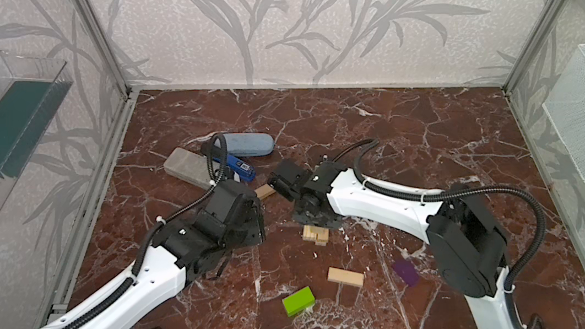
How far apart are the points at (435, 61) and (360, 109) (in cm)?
27.7
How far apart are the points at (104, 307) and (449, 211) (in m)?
0.449
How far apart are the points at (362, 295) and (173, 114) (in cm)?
71.2
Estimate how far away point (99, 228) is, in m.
0.951
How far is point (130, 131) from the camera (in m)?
1.138
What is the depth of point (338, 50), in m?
1.189
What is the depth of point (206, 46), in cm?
117.1
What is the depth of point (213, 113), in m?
1.180
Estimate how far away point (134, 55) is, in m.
1.185
